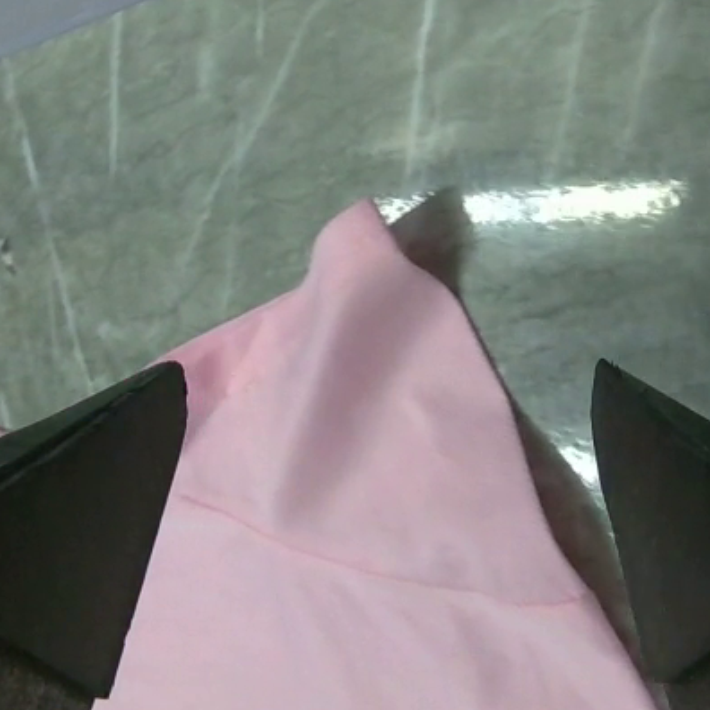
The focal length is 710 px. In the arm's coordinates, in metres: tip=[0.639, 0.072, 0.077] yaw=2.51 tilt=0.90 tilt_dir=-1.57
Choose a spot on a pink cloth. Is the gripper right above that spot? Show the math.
Pink cloth: at (357, 565)
Where the gripper would land: (512, 325)
Offset right in the picture ≈ -0.058 m
Offset up in the picture ≈ -0.095 m
Picture right, in the arm's axes = (cos(yaw), sin(yaw)) = (cos(2.51), sin(2.51)) = (-0.807, 0.590)
Picture up, in the arm's axes = (-sin(yaw), cos(yaw)) = (-0.590, -0.807)
Move = offset right · picture right + offset up · picture up = -0.058 · (-0.807, 0.590) + (-0.095) · (-0.590, -0.807) = (0.103, 0.042) m
Goal = tip + move = (0.639, 0.072) + (0.103, 0.042) = (0.742, 0.114) m
Distance to move = √(0.103² + 0.042²) = 0.111 m
Lined up (within 0.02 m)? 0.111 ≥ 0.02, so no
